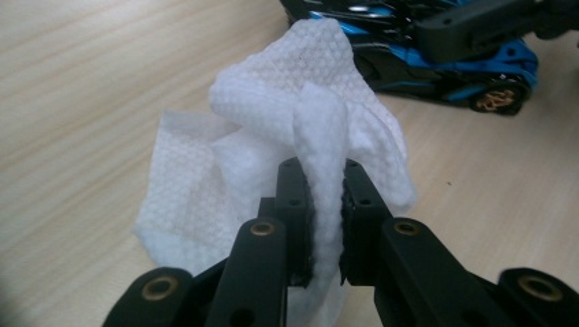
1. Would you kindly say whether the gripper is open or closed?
Mostly closed, on something
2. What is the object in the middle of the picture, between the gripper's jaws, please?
A white wipe or cloth
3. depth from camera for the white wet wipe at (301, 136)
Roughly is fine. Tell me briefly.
Looking through the camera, the white wet wipe at (301, 136) is about 89mm away.
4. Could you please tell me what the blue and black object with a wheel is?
A toy car
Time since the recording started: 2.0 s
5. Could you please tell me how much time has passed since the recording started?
2.0 s
